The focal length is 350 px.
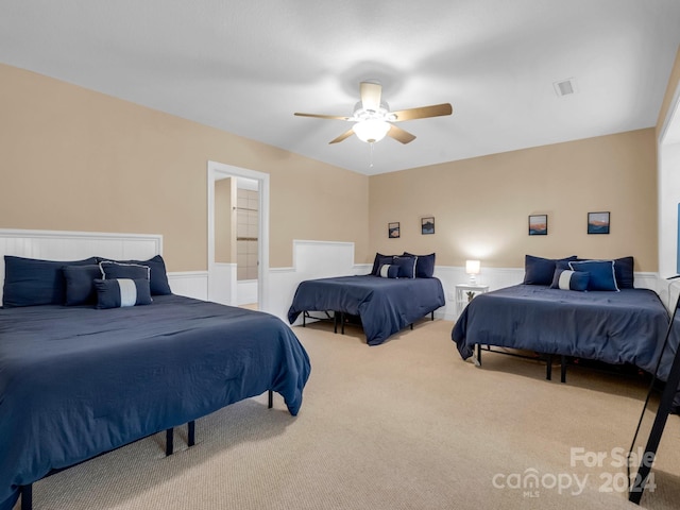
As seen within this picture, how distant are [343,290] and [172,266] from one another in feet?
6.49

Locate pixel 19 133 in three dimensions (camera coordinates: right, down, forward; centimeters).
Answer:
(-262, -100, 284)

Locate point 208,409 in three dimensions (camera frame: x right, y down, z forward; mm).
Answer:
(-696, 821, 1842)

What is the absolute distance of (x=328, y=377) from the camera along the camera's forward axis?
2.98 meters

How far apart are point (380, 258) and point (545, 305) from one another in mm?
3180

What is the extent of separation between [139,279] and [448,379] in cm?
271

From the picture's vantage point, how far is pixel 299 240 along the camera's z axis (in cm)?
520

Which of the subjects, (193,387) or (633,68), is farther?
(633,68)

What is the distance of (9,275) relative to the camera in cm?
261

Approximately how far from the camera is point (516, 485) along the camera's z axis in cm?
164

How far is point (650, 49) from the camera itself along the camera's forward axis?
2.51 meters

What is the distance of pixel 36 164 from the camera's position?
2924 millimetres

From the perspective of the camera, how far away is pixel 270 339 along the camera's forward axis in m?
2.14

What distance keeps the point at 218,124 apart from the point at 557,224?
451 centimetres

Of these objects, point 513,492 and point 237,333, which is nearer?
point 513,492

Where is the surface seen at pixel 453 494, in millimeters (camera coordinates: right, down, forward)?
(511, 1082, 1567)

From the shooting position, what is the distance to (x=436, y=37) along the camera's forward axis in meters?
2.39

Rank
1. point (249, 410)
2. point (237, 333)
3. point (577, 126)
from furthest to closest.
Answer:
point (577, 126)
point (249, 410)
point (237, 333)

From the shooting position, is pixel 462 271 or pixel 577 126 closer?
pixel 577 126

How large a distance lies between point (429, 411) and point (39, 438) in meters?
2.07

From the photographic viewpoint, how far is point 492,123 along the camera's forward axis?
395 cm

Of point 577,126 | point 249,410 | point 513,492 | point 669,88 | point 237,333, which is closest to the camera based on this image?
point 513,492

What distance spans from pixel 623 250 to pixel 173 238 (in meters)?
5.27
